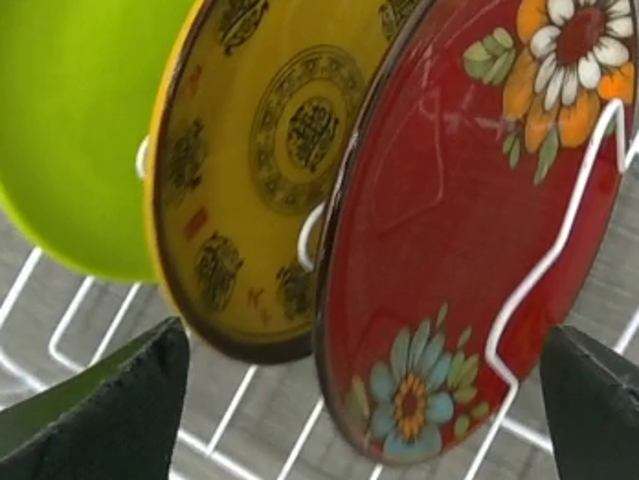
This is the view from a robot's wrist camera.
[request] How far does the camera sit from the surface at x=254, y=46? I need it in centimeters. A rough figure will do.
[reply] 20 cm
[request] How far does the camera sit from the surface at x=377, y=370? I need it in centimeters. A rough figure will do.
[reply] 19 cm
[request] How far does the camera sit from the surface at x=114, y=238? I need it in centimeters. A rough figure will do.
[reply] 24 cm
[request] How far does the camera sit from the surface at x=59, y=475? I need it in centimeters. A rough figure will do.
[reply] 9 cm
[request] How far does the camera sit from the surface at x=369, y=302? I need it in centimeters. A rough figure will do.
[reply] 18 cm
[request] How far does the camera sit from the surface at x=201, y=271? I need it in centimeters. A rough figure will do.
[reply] 20 cm
